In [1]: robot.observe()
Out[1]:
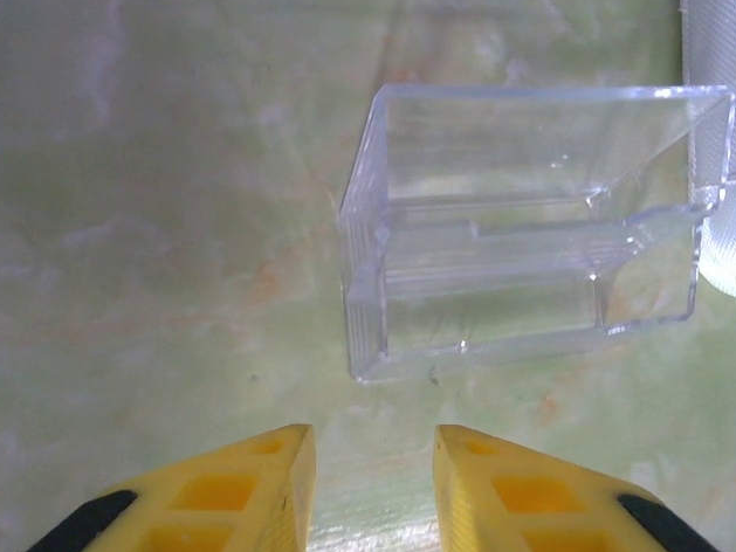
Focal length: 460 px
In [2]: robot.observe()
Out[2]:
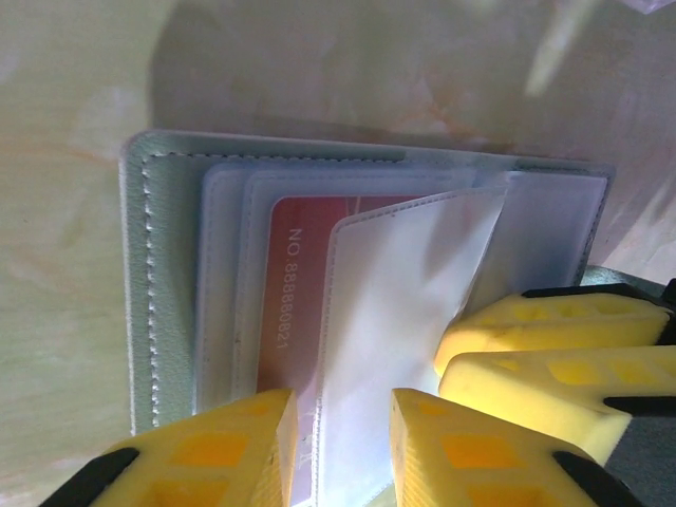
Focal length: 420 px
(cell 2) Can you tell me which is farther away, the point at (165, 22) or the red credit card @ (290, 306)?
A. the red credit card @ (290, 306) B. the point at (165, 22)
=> A. the red credit card @ (290, 306)
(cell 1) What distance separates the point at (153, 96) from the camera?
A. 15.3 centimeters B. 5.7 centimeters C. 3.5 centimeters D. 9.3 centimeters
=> A. 15.3 centimeters
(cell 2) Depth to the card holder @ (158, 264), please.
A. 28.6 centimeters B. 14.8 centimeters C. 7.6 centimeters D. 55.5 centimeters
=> C. 7.6 centimeters
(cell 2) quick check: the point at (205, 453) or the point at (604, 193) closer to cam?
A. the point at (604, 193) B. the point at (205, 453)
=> B. the point at (205, 453)
